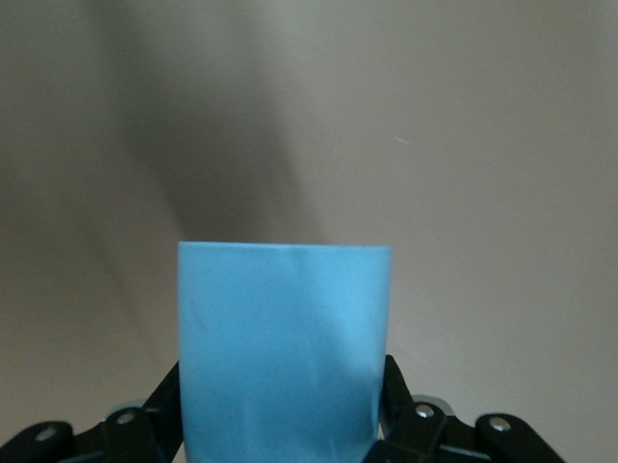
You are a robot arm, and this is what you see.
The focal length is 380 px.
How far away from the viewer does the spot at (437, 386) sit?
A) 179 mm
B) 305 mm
B

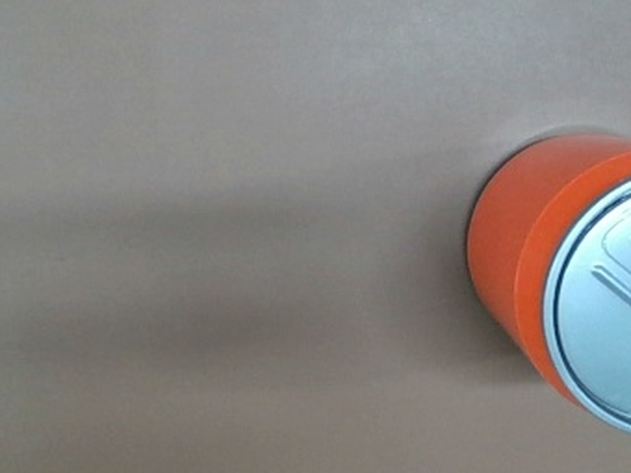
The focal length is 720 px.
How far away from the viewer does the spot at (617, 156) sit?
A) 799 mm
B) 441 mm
B

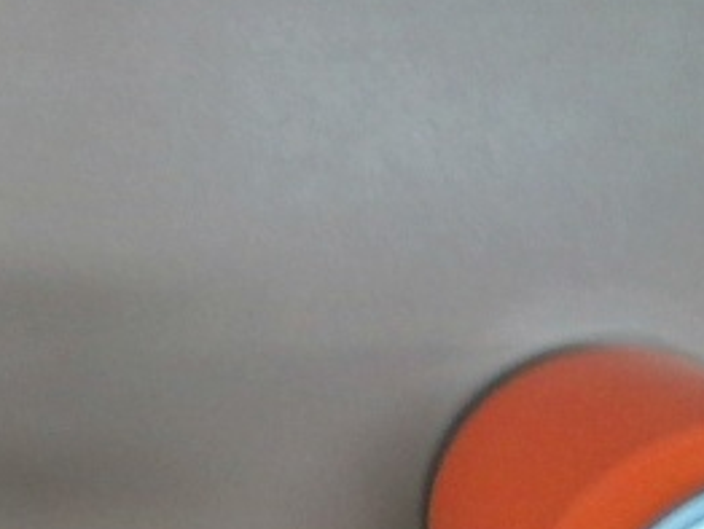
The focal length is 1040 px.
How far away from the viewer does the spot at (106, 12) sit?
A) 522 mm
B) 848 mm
A

